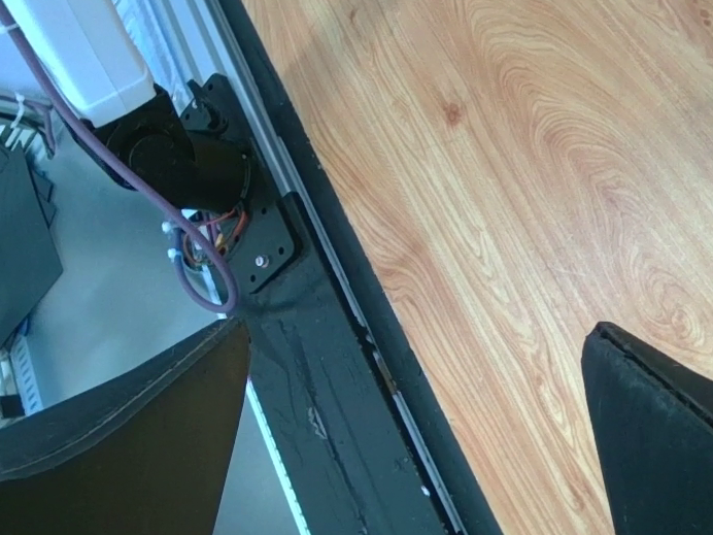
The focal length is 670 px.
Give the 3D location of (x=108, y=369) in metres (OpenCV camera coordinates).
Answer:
(-0.259, 0.107, 0.726)

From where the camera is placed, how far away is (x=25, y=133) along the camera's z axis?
34.60 inches

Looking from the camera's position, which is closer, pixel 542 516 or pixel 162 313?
pixel 542 516

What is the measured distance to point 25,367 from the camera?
84.5 cm

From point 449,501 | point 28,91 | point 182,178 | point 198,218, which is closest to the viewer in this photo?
point 449,501

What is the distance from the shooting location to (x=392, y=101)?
1.600ft

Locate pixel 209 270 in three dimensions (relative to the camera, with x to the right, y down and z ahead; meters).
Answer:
(-0.130, 0.002, 0.612)

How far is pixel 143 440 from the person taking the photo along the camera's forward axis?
100 millimetres

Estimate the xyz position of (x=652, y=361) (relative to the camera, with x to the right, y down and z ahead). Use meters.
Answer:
(0.051, 0.016, 0.110)

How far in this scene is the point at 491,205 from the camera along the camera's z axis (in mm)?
428

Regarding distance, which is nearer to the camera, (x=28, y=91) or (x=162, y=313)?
(x=162, y=313)

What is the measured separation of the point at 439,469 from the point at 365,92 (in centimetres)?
28.1

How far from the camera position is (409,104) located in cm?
47.6

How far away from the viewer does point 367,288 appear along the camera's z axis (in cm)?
50.2

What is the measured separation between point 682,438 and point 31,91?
89.1cm

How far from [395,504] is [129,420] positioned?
404 millimetres

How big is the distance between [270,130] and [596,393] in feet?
1.56

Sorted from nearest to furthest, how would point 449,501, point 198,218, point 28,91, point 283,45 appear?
point 449,501, point 283,45, point 198,218, point 28,91

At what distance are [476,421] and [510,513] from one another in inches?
2.37

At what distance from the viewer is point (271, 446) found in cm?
55.1

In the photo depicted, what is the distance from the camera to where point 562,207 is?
39.5 cm

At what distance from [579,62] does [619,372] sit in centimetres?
32.1

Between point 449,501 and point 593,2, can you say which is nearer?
point 593,2
